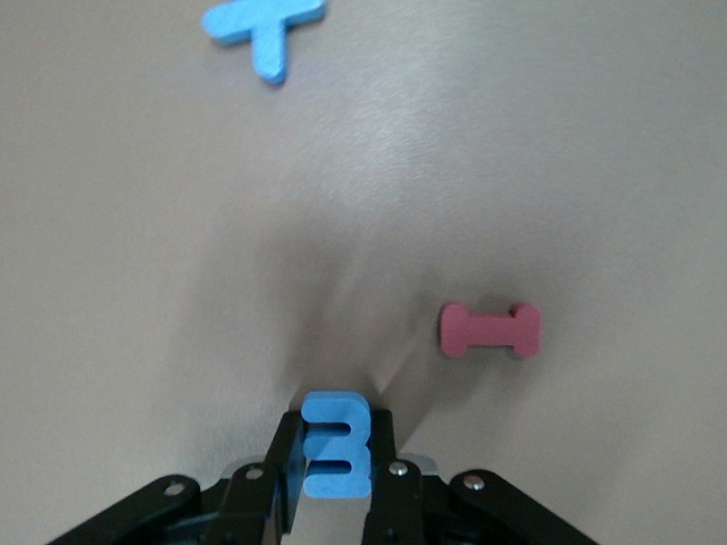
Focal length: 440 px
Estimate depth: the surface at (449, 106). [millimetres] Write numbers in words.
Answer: one hundred thirty-nine millimetres
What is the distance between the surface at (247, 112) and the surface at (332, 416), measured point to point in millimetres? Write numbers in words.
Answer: one hundred three millimetres
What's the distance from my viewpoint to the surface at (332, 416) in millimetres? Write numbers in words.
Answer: one hundred forty-three millimetres
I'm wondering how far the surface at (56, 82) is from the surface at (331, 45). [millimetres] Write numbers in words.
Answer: ninety-two millimetres
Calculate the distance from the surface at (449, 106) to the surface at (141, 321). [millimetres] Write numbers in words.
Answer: one hundred twenty-seven millimetres
